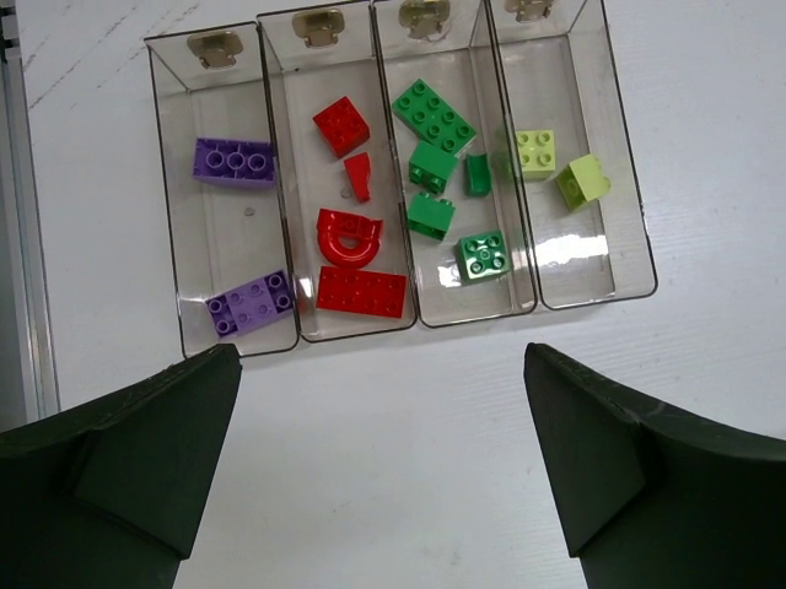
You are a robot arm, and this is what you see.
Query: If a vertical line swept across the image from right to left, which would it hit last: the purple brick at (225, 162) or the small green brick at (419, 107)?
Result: the purple brick
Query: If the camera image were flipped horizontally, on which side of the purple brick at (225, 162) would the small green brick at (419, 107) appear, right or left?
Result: left
